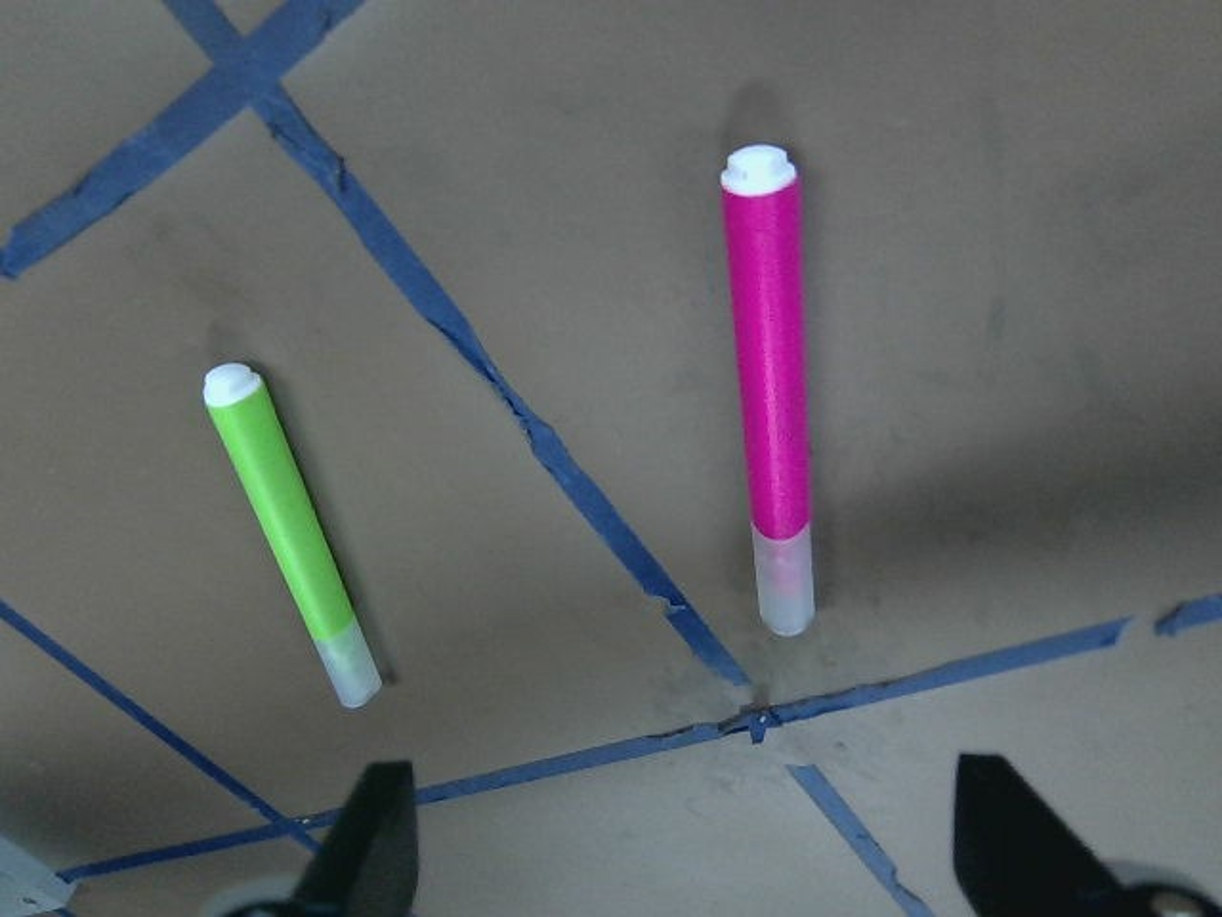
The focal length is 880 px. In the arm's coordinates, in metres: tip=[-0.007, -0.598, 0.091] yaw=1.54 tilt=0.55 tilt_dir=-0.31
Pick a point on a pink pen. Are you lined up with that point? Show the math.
Pink pen: at (760, 195)
Spot straight below the gripper: (715, 478)
Offset right in the image: about 0.007 m
Offset up in the image: about 0.081 m
Image right, in the arm's axes = (cos(yaw), sin(yaw)) = (cos(1.54), sin(1.54)) = (0.031, 1.000)
Image up, in the arm's axes = (-sin(yaw), cos(yaw)) = (-1.000, 0.031)
Move = offset right * image right + offset up * image up = 0.007 * (0.031, 1.000) + 0.081 * (-1.000, 0.031) = (-0.081, 0.010) m
Goal = tip + move = (-0.007, -0.598) + (-0.081, 0.010) = (-0.088, -0.588) m
Distance to move = sqrt((-0.081)^2 + 0.010^2) = 0.082 m
Lined up (within 0.02 m)? 0.082 >= 0.02, so no
